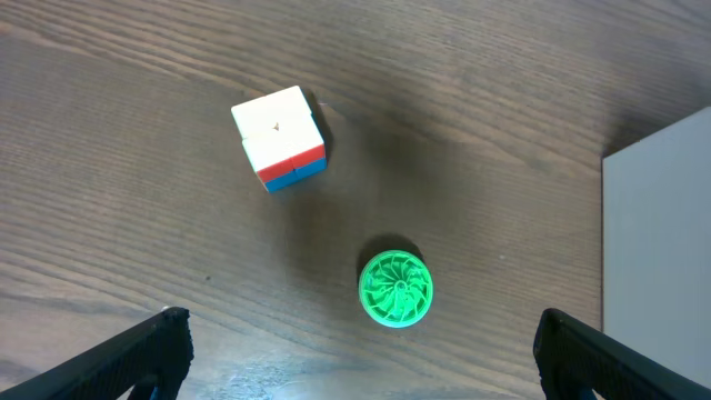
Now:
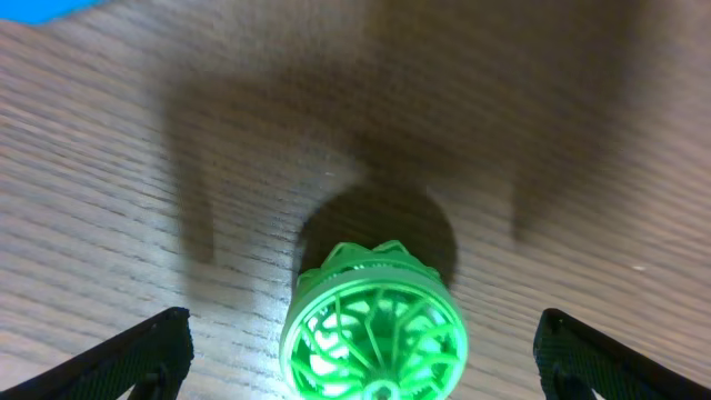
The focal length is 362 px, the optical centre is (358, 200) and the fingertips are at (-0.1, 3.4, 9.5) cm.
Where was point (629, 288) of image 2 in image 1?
[501, 267]
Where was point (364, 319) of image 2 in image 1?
[389, 268]
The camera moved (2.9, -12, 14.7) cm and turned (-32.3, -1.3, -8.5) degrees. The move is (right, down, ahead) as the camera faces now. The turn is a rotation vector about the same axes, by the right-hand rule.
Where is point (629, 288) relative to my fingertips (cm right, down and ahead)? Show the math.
In image 1: (501, 267)
Lens distortion: small
Corrected for the turn = (501, 267) rotated by (32.3, 1.3, 8.5) degrees = (521, 79)
Parallax in y = 79 − 288 = -209 px
Pixels from centre = 79 − 200 = -121 px
Depth = (focal length × move down − pixels from centre × move ahead) ÷ parallax = (362 × (-12) − (-121) × 14.7) ÷ (-209) = (-4344 − (-1778.7)) ÷ (-209) = -2565.3 ÷ (-209) = 12.3 cm
Right of the camera ≈ 9.4 cm
Down from the camera ≈ 3.0 cm
From the fingertips = (right, down, depth) − fingertips = (9.4, 3.0, 12.3) − (-0.1, 3.4, 9.5) = (9.5, -0.4, 2.8) cm
Between the fingers? no
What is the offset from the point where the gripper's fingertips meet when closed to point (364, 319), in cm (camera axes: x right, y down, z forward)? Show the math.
In image 1: (389, 268)
Lens distortion: small
Corrected for the turn = (389, 268) rotated by (32.3, 1.3, 8.5) degrees = (404, 62)
Parallax in y = 62 − 319 = -257 px
Pixels from centre = 62 − 200 = -138 px
Depth = (focal length × move down − pixels from centre × move ahead) ÷ parallax = (362 × (-12) − (-138) × 14.7) ÷ (-257) = (-4344 − (-2028.6)) ÷ (-257) = -2315.4 ÷ (-257) = 9.0 cm
Right of the camera = (x − centre x) × depth ÷ focal length = (364 − 358) × 9.0 ÷ 362 = 0.1 cm
Down from the camera = (y − centre y) × depth ÷ focal length = (319 − 200) × 9.0 ÷ 362 = 3.0 cm
From the fingertips = (right, down, depth) − fingertips = (0.1, 3.0, 9.0) − (-0.1, 3.4, 9.5) = (0.2, -0.4, -0.5) cm
Between the fingers? yes
